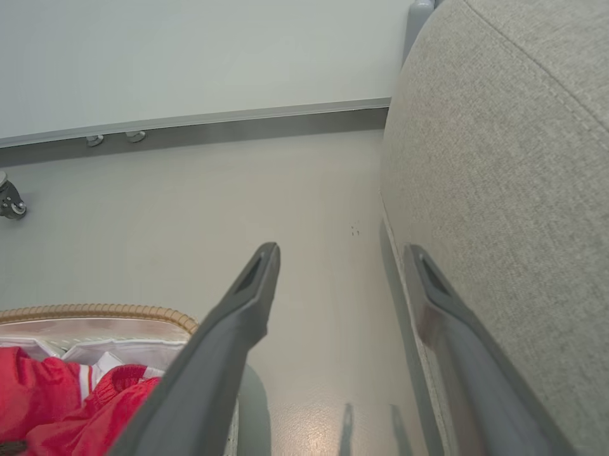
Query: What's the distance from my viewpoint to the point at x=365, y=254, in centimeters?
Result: roughly 48.3 cm
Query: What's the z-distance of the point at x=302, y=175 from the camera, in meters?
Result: roughly 0.616 m
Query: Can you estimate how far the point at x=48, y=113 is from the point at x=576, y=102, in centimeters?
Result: roughly 79.5 cm
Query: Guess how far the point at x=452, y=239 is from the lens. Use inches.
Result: roughly 7.2 in
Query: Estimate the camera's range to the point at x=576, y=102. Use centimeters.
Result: roughly 12.8 cm
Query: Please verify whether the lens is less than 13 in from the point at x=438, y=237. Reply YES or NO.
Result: YES
